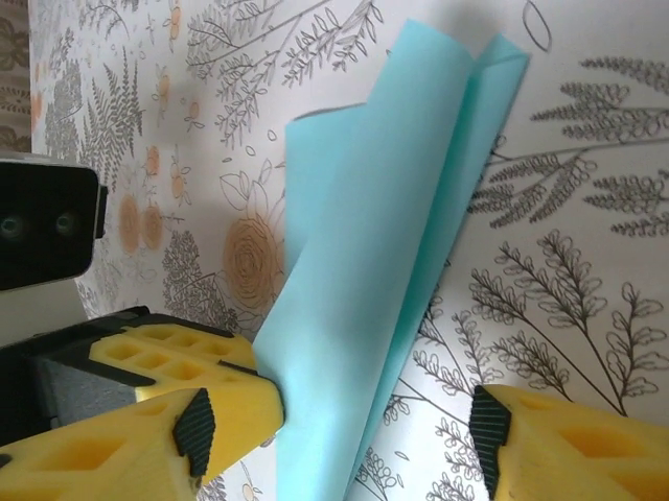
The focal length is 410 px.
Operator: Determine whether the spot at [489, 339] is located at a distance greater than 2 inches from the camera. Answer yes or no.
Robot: yes
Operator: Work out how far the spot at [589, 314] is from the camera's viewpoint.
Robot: 3.4 inches
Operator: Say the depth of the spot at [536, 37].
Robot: 3.6 inches
